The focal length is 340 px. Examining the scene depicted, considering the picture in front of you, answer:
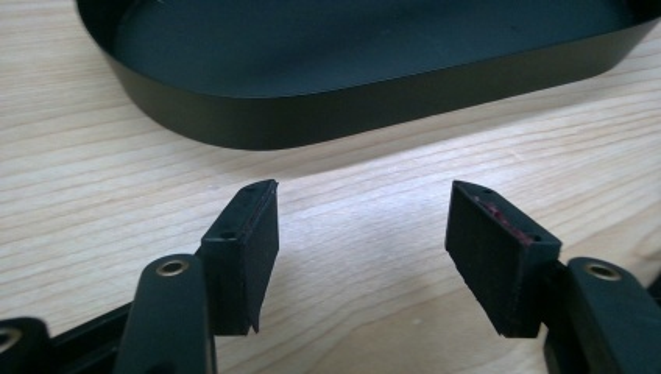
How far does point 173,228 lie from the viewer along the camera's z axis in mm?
118

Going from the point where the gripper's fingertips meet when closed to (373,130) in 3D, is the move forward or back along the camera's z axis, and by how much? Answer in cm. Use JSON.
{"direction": "forward", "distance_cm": 3.3}

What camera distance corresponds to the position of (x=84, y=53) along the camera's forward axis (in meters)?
0.159

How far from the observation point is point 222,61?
15.9 centimetres

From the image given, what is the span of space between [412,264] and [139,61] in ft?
0.493

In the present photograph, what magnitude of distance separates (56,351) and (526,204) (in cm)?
14.6

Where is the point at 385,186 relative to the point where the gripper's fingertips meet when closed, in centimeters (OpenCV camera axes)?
(1.1, -0.7, 2.0)

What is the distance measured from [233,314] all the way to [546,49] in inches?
5.89

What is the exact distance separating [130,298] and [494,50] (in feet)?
0.643

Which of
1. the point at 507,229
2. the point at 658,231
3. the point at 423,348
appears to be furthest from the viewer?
the point at 658,231

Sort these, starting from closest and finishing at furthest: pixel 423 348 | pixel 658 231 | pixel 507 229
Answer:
pixel 507 229, pixel 423 348, pixel 658 231

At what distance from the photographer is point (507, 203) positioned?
7.8cm

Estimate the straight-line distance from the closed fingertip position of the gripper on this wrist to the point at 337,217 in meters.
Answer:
0.015

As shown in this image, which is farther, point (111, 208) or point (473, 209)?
point (111, 208)

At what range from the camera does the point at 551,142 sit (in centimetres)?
14.8

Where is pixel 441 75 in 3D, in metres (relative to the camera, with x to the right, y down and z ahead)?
(0.042, -0.042, 0.127)

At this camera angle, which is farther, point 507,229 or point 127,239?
point 127,239

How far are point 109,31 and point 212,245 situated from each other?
150 mm

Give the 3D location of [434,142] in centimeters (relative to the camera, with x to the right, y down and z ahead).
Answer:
(4.5, -1.9, 14.4)

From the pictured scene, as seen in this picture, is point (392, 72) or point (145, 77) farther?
point (392, 72)

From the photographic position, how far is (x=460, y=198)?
0.284ft

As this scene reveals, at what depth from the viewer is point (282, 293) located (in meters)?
0.109

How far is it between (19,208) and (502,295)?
0.154 m

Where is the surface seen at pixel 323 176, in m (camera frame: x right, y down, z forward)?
(-0.002, -0.004, 0.133)

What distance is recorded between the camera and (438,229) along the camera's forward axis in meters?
0.124

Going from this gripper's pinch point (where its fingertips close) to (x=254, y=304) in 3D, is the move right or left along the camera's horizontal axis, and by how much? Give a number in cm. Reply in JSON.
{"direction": "left", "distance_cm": 2.7}

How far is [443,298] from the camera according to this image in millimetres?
112
